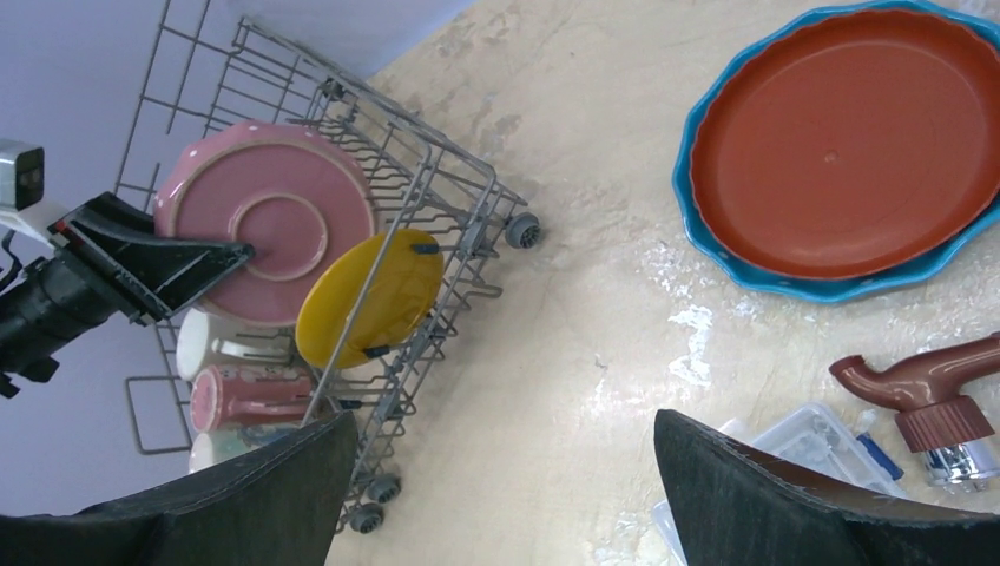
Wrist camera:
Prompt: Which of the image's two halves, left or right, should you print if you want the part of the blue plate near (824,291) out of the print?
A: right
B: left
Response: B

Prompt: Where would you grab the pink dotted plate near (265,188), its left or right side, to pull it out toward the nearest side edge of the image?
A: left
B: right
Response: A

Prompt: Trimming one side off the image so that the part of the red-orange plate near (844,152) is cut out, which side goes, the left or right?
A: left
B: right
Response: B

